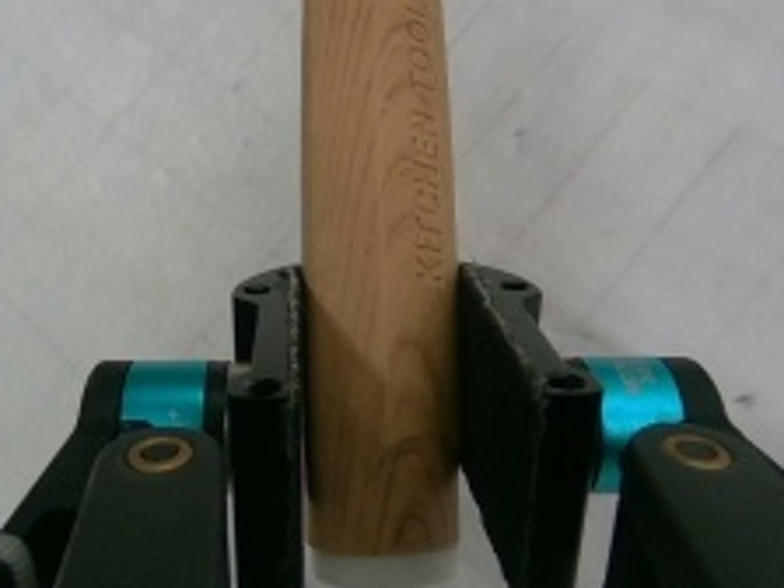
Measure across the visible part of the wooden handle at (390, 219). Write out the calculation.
Real size ≈ 1.8 cm
Edges: (307, 221), (454, 218)
Size in the image = sqrt((454 - 307)^2 + (221 - 218)^2) = 147 px
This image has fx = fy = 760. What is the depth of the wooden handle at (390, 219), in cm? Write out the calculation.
Distance from the camera = focal length * real size / size in the image = 760 * 1.8 / 147 = 9.3 cm
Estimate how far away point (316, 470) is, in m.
0.09
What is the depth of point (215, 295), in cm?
16.4
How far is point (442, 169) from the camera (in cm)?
9.3
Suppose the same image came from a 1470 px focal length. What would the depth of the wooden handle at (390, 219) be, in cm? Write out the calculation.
Distance from the camera = focal length * real size / size in the image = 1470 * 1.8 / 147 = 18.0 cm
